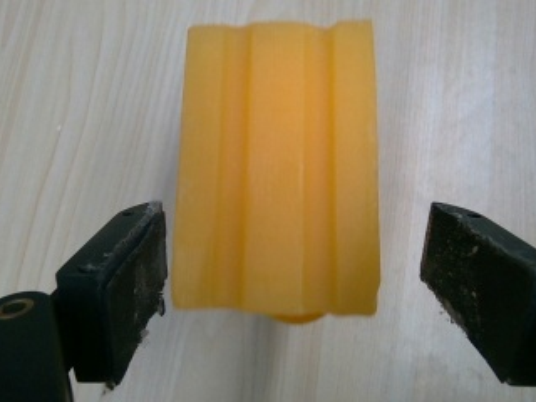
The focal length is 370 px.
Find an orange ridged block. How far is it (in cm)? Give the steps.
Pixel: (277, 220)
Endpoints: (276, 24), (276, 315)
Span in pixels = 315 - 24 = 291 px
Physical span ≈ 10.4 cm
Depth = focal length * physical span / span in pixels = 370 * 10.4 / 291 = 13.2 cm
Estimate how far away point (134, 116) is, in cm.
23.0
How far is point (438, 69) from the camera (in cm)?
21.6
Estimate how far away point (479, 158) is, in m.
0.205
